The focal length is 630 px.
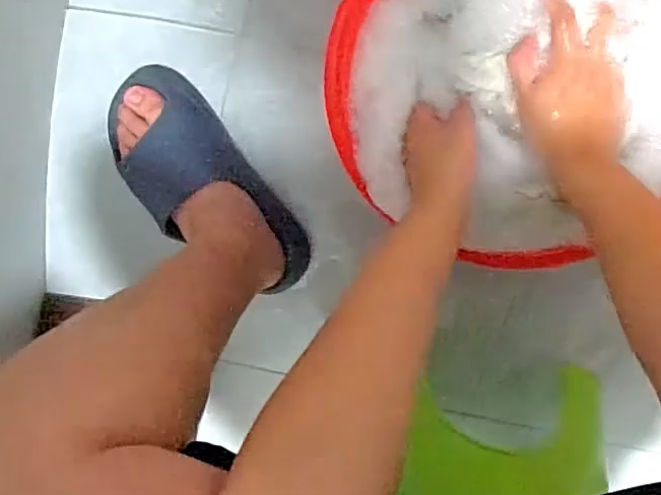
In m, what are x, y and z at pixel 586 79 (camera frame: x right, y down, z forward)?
(0.214, -0.156, 0.510)

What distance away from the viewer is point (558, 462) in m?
0.62

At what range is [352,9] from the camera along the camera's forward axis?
0.51 metres

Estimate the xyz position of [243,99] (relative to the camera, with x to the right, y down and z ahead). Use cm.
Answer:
(-9.8, -15.8, 65.4)

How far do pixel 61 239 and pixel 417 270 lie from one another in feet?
1.67

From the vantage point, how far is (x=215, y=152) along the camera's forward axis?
2.117 feet

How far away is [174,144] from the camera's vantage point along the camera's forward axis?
63.4 cm

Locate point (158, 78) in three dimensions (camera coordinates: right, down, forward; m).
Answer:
(-0.193, -0.183, 0.643)

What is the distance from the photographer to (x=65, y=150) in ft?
2.26

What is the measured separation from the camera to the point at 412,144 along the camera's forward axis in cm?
54.1

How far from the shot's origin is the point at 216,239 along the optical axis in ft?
1.97

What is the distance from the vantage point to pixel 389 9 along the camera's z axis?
19.99 inches

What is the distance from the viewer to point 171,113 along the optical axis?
63.4 cm
